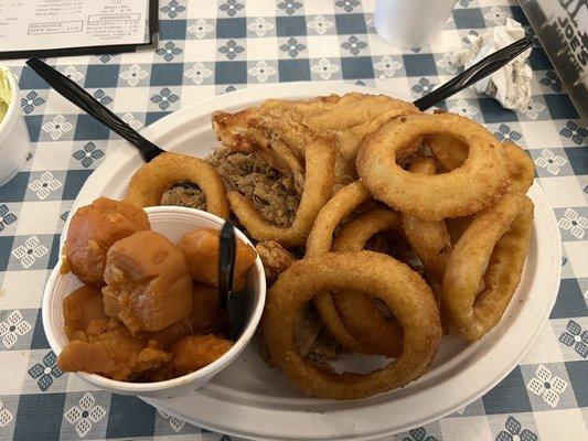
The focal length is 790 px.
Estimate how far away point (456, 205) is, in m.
0.441
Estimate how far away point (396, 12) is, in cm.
62.1
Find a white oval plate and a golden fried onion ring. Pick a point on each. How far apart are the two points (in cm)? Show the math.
White oval plate: pixel (270, 391), depth ~ 45.4 cm
Golden fried onion ring: pixel (363, 280), depth ~ 42.6 cm
Gap across the image ~ 8.3 cm
Depth gap = 45.4 - 42.6 = 2.8 cm
Distance = sqrt(gap across the image**2 + depth gap**2) = sqrt(8.3**2 + 2.8**2) = 8.8 cm
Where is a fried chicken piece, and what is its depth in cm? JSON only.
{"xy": [305, 126], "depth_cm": 48.8}
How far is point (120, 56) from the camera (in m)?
0.633
